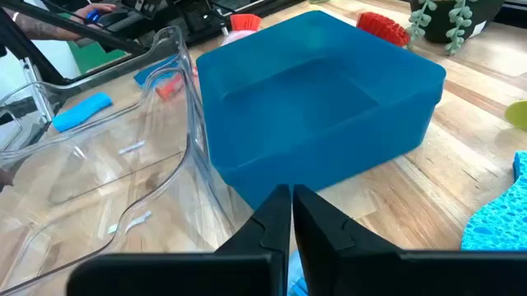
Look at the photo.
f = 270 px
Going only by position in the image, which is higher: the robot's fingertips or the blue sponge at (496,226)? the robot's fingertips
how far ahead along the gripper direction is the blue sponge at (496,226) 40 mm
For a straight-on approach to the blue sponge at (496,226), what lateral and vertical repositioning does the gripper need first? 131 mm right / 47 mm down
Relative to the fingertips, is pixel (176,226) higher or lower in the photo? lower
